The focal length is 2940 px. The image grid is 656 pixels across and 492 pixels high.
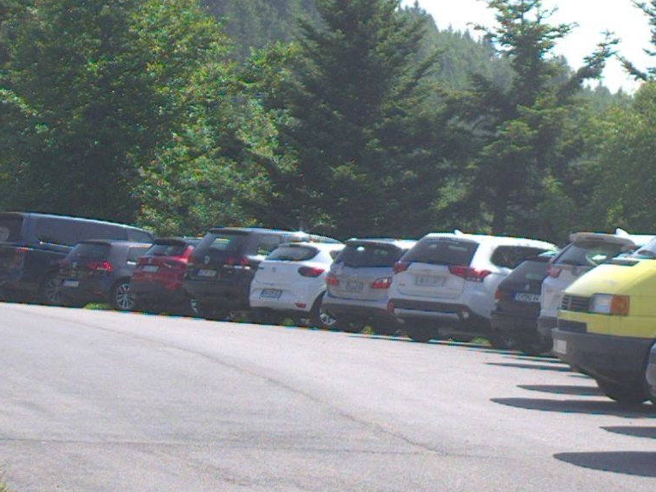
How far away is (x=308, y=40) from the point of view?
239ft

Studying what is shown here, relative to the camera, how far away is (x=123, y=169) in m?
71.3

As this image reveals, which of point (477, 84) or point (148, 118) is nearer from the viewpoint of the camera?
point (477, 84)

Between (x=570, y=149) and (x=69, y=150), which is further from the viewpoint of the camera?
(x=69, y=150)

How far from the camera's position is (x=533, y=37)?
212 ft

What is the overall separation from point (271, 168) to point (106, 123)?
4.86 meters

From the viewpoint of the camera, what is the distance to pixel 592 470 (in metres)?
18.1

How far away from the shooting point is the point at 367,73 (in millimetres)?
64375

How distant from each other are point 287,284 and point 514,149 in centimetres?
1344

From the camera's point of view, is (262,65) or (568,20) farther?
(262,65)

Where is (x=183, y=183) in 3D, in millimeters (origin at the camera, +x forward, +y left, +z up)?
(69899, 3444, 1481)

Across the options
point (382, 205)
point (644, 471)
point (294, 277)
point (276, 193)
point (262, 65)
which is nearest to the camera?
point (644, 471)

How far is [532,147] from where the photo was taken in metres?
62.1

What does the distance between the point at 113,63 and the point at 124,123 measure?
1.46 meters

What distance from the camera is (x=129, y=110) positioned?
72.1m

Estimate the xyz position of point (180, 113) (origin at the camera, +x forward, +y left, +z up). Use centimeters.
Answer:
(7142, 360, 319)

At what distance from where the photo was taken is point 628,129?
54.0 metres

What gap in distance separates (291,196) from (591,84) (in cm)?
707

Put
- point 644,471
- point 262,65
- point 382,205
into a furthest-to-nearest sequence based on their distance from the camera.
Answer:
point 262,65 > point 382,205 > point 644,471

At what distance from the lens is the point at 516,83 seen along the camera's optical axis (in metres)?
64.2

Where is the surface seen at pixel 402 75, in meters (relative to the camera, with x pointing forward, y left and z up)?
(64.17, -1.62, 3.69)

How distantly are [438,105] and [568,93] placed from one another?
9.43 ft

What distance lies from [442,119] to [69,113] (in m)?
12.0
